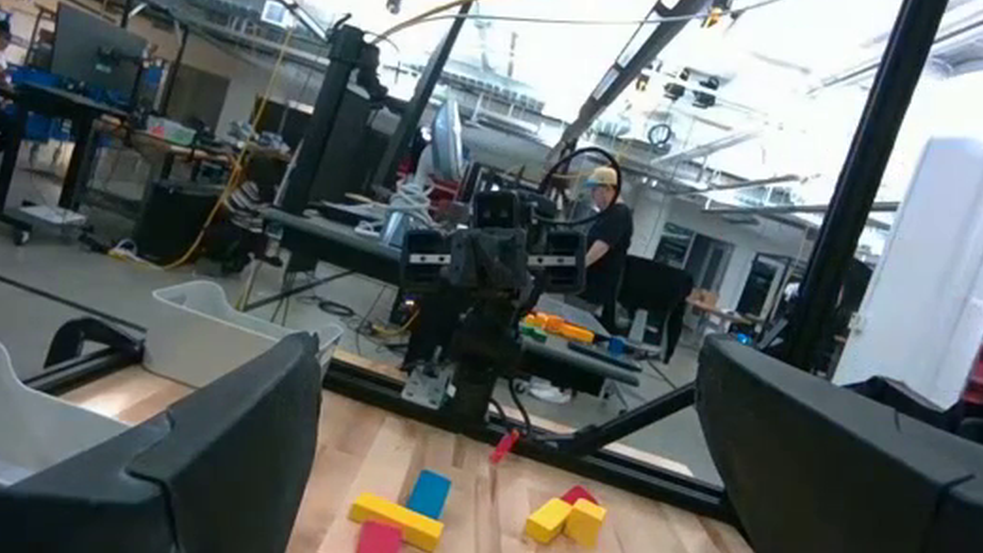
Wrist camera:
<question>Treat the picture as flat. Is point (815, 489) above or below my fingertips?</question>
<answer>below</answer>
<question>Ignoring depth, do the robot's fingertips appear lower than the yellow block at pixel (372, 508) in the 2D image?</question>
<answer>no</answer>
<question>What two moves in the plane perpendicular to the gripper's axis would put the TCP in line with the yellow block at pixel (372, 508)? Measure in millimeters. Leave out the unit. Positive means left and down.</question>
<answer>+79, +311</answer>
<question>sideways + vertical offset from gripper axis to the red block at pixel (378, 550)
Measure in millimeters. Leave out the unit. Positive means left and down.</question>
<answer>+70, +311</answer>
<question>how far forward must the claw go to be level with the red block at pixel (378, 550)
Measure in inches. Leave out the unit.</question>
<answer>10</answer>
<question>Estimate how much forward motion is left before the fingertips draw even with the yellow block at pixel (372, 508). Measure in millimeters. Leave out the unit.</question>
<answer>300</answer>
